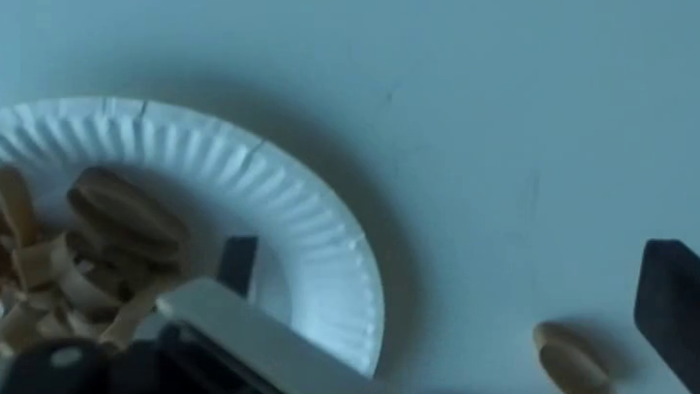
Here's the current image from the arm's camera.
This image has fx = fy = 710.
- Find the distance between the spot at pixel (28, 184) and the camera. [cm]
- Roughly 28.3 cm
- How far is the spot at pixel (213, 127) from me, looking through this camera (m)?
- Roughly 0.265 m
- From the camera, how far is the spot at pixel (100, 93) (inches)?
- Roughly 10.6 in
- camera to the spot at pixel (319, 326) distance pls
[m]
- Roughly 0.331 m
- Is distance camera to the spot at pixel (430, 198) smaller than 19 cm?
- No
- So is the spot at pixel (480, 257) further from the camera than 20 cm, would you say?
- Yes
